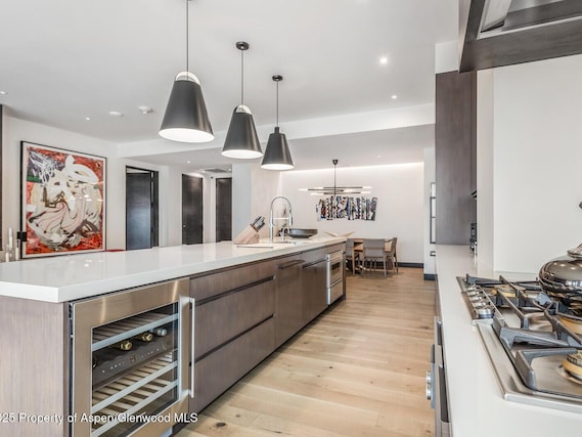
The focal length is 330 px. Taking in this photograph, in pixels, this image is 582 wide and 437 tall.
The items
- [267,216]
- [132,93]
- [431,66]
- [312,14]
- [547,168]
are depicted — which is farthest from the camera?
[267,216]

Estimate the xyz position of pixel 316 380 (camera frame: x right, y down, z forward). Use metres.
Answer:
(0.18, 1.12, 2.31)

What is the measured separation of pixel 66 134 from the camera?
5988mm

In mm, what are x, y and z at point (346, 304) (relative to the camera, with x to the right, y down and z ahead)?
(739, 1143, 4406)

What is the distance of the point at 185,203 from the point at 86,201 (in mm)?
2922

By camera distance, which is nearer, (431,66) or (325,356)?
(325,356)

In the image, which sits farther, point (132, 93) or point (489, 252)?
point (132, 93)

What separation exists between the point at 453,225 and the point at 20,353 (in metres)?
3.04

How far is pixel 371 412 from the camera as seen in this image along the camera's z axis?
6.22 ft

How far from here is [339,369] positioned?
247cm

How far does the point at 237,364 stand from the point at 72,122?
5162 millimetres

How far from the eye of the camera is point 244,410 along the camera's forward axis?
195 cm

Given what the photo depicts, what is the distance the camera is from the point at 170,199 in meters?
8.22

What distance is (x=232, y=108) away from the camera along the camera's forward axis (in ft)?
15.6

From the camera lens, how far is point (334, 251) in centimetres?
413

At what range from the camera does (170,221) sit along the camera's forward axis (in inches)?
321

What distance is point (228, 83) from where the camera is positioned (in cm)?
387

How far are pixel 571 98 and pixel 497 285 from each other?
2.90 feet

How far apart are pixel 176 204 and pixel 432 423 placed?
7.74 meters

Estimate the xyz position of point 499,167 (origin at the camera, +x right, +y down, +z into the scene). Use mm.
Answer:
(941, -230, 1463)

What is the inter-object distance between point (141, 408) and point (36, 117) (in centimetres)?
538

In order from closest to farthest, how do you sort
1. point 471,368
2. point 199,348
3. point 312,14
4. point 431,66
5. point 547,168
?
point 471,368, point 547,168, point 199,348, point 312,14, point 431,66

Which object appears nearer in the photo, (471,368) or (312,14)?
(471,368)
